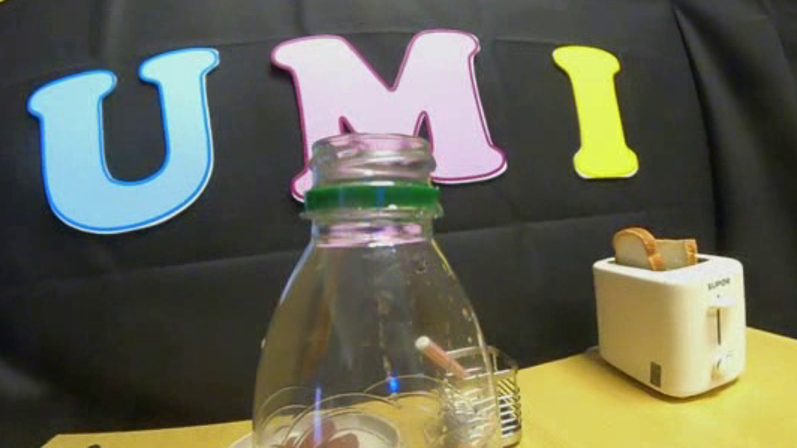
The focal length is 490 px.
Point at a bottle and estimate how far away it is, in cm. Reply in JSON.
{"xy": [379, 436], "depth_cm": 9.8}
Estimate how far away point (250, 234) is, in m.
0.678
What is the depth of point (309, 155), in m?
0.686
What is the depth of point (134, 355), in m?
0.653
